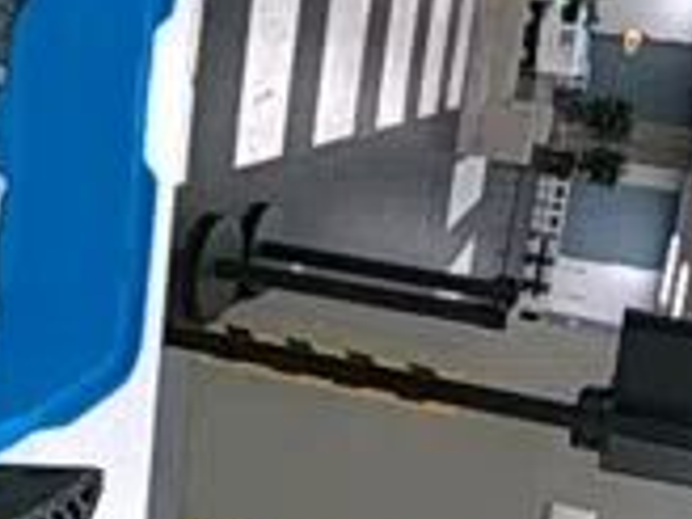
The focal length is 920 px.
What distance separates the point at (592, 120) from the camera? No need to be exact.
Answer: 34 ft
Distance from the point at (284, 331) to the point at (48, 170)? No need to be exact.
Answer: 8 ft
Give an estimate of the distance between the point at (272, 10) and the point at (550, 259). No need to be exact.
Answer: 27 ft
Which is nearer to the camera, would you say: the point at (48, 170) or the point at (284, 331)?
Answer: the point at (48, 170)
Depth estimate for the point at (550, 259), please. No need to be exact.
Answer: 35 ft
The point at (327, 158) and the point at (272, 10): which of them is farther from the lens?
Answer: the point at (327, 158)
Taking 30 ft as the threshold, is the point at (466, 65) beyond it from the camera?
Answer: no
